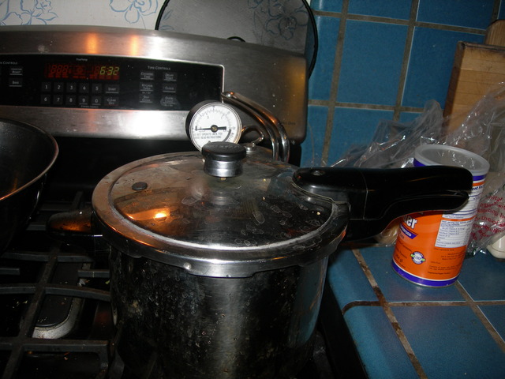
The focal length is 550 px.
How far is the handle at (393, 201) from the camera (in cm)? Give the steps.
Edge pixels: (294, 183), (472, 181)
Real size ≈ 18.3 cm
Size in the image = √((472 − 294)² + (183 − 181)²) = 178 px
Depth = focal length × real size ÷ size in the image = 550 × 18.3 ÷ 178 = 56.5 cm
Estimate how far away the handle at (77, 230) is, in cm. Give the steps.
Edge pixels: (46, 230), (100, 230)
Real size ≈ 4.8 cm
Size in the image = 100 − 46 = 54 px
Depth = focal length × real size ÷ size in the image = 550 × 4.8 ÷ 54 = 48.9 cm
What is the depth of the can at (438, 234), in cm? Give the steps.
Edge pixels: (453, 146), (422, 286)
Real size ≈ 21.2 cm
Size in the image = √((453 − 422)² + (286 − 146)²) = 143 px
Depth = focal length × real size ÷ size in the image = 550 × 21.2 ÷ 143 = 81.5 cm
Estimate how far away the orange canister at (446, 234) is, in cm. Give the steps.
Edge pixels: (455, 147), (418, 284)
Real size ≈ 21.2 cm
Size in the image = √((455 − 418)² + (284 − 147)²) = 142 px
Depth = focal length × real size ÷ size in the image = 550 × 21.2 ÷ 142 = 82.1 cm
